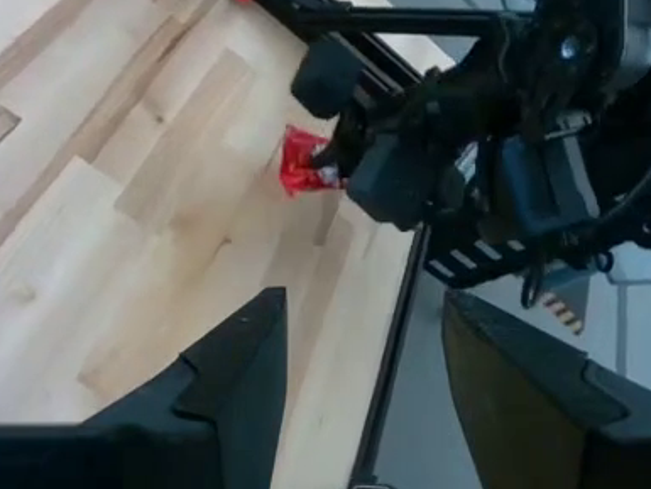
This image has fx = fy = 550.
**Question:** gripper pushed 200 millimeters where it points... still short of the red wrapper located at (x=303, y=178)?
**Answer:** Yes.

**Question:** Before grasping the red wrapper located at (x=303, y=178), does the gripper need to go left?
**Answer:** Yes.

